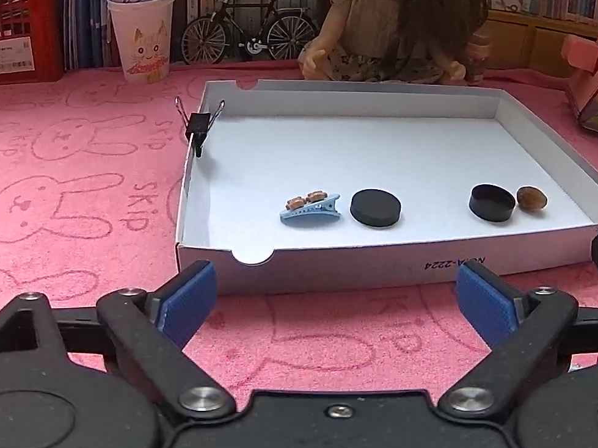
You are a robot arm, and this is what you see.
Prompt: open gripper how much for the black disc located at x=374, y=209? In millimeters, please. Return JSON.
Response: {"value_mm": 34}

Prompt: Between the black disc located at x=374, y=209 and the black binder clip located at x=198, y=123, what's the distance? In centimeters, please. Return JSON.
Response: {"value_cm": 14.1}

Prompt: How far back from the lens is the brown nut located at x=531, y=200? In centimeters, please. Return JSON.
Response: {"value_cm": 32.3}

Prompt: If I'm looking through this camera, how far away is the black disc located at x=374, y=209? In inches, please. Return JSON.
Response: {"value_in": 11.7}

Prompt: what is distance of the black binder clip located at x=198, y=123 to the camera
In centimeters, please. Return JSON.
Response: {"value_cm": 32.2}

